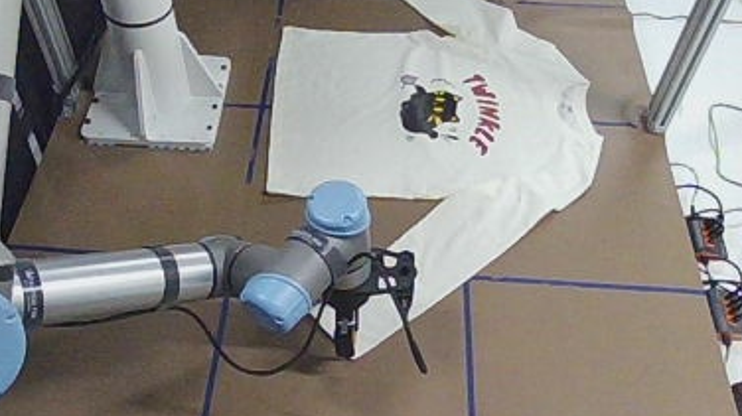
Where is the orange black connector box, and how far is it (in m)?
(705, 231), 1.382 m
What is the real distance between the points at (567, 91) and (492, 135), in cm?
21.3
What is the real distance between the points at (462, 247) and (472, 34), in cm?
59.5
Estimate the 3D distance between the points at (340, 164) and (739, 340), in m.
0.780
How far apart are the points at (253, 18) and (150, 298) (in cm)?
100.1
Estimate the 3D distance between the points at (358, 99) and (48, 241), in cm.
66.4
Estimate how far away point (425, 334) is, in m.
1.172
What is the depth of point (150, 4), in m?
1.252
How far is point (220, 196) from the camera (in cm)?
134.0
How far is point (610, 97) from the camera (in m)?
1.499
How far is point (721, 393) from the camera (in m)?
1.115
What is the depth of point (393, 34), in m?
1.617
